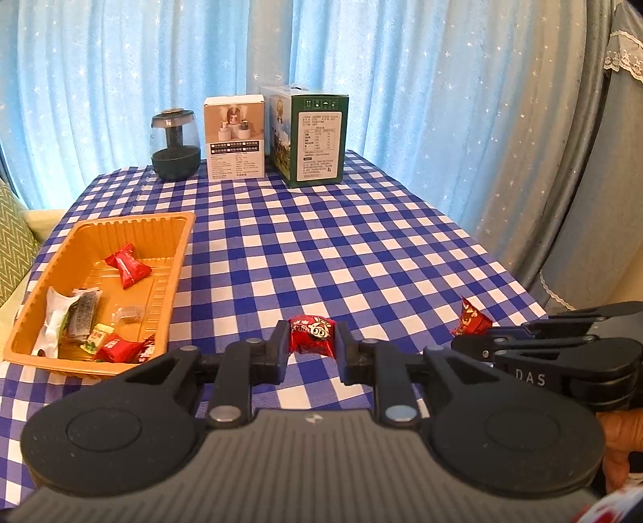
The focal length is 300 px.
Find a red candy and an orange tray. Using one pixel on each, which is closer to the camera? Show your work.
Red candy: at (312, 336), depth ~ 14.4 cm
Orange tray: at (177, 258), depth ~ 32.8 cm
Comparison: 14.4 < 32.8
Closer: red candy
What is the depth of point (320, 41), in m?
0.72
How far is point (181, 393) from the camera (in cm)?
6.8
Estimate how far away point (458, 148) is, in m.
0.91
